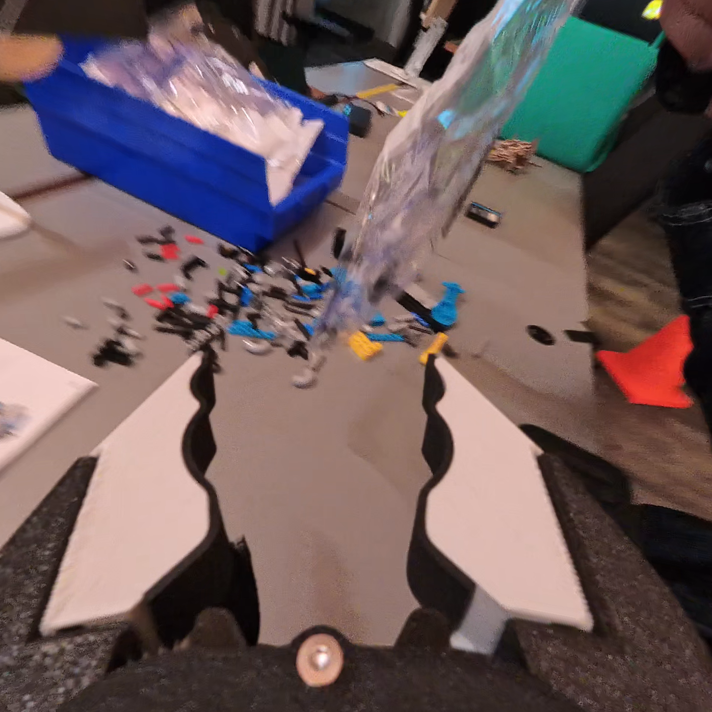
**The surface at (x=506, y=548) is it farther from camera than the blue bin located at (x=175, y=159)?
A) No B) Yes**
A) No

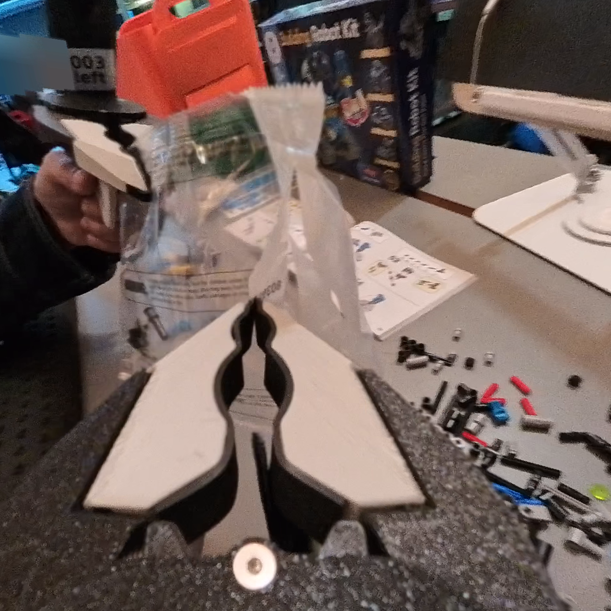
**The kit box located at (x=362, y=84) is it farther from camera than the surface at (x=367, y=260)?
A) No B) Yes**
B) Yes

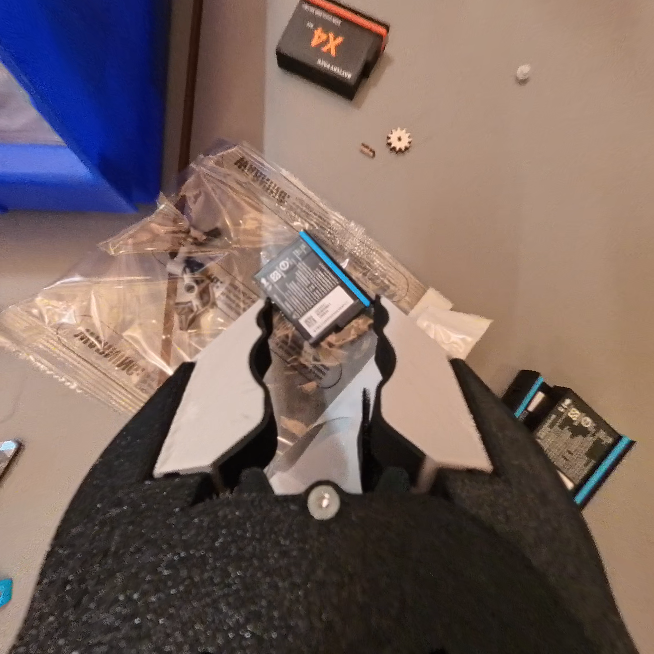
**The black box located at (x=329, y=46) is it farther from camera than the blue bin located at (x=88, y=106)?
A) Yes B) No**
A) Yes

